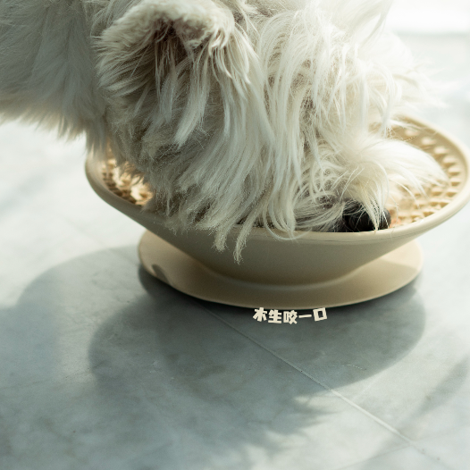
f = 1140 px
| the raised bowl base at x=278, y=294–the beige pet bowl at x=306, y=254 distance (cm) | 4.4 |
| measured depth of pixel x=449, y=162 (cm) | 62.7 |
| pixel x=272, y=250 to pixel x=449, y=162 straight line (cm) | 13.6 |
